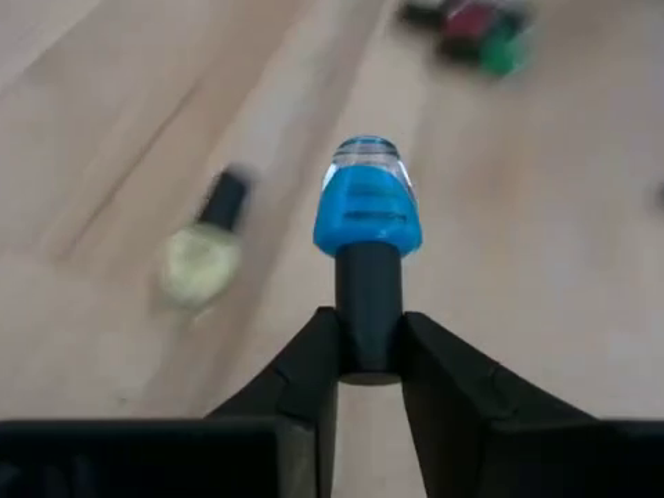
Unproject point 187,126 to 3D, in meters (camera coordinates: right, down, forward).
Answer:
(-0.065, -0.055, 0.199)

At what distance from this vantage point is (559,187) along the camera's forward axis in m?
0.237

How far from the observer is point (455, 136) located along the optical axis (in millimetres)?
238

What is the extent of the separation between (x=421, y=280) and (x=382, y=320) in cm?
9.4

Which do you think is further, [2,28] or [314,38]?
[314,38]

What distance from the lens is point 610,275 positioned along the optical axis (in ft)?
0.700

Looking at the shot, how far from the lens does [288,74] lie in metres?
0.232

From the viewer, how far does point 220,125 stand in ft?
0.670

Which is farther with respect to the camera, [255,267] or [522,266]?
[522,266]

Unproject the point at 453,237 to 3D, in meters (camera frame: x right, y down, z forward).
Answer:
(0.054, -0.005, 0.203)

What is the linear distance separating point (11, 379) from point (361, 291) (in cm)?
11.6

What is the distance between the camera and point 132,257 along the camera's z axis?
0.533ft

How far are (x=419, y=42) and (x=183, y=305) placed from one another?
0.709ft

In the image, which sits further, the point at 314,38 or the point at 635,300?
the point at 314,38

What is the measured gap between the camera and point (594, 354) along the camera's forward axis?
0.189m

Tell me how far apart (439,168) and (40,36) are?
7.89 inches

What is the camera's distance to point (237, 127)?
0.674 feet

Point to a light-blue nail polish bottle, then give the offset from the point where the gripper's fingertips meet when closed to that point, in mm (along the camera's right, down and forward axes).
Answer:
(367, 208), offset (0, -29, -4)
